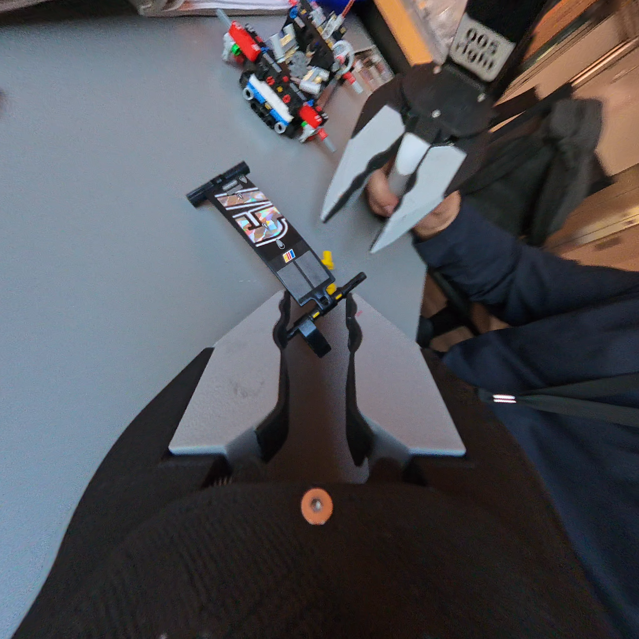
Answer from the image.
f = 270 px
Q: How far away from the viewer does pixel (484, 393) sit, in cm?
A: 27.8
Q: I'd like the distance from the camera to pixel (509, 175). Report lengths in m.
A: 1.029
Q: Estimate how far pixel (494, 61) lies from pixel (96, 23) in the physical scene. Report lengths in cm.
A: 24.9
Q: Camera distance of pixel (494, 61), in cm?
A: 18.4
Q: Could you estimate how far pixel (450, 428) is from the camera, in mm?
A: 68
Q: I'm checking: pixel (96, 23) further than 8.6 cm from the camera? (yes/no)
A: Yes.
